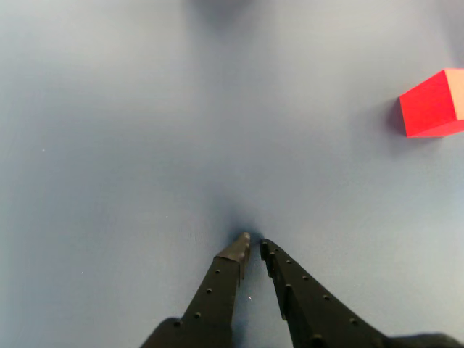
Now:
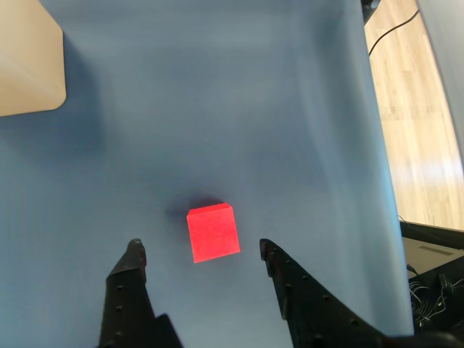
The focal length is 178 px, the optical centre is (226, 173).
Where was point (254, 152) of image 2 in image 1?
out of view
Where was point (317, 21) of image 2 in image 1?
out of view
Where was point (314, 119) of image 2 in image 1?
out of view
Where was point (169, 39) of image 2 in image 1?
out of view
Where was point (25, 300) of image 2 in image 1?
[188, 148]
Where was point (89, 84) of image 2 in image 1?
out of view
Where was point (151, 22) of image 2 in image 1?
out of view
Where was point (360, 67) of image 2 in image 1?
out of view
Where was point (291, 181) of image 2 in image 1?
out of view
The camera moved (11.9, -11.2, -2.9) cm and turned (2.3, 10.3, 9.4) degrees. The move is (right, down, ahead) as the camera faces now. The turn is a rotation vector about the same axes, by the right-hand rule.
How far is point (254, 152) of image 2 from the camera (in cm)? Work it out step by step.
Same point in image 1: out of view, so can't triangulate
Depth by eye: about 17.7 cm
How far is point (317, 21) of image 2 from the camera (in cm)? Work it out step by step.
Same point in image 1: out of view, so can't triangulate
Depth by eye: about 18.9 cm
